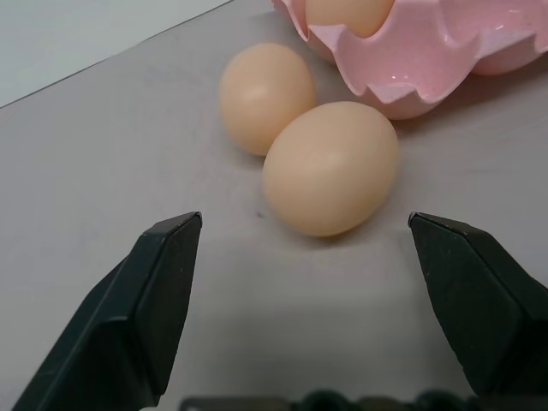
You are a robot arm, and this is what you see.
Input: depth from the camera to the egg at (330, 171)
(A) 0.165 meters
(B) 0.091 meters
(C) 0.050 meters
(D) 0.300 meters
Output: (B)
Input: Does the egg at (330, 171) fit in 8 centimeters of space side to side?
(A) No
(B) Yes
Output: (B)
